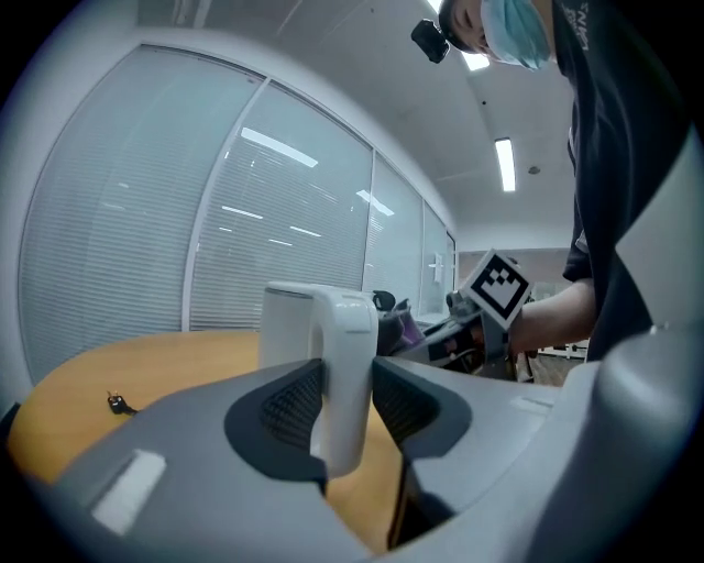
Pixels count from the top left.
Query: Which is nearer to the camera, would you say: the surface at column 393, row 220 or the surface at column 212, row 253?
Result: I'd say the surface at column 212, row 253.
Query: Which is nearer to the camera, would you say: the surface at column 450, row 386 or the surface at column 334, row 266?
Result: I'd say the surface at column 450, row 386.
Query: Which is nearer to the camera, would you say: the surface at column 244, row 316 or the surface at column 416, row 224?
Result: I'd say the surface at column 244, row 316.
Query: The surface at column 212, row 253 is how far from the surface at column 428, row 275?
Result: I get 2362 mm.
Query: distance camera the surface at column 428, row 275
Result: The camera is 2227 mm from the surface at column 428, row 275.
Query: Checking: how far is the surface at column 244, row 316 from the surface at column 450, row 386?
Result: Close to 891 mm.
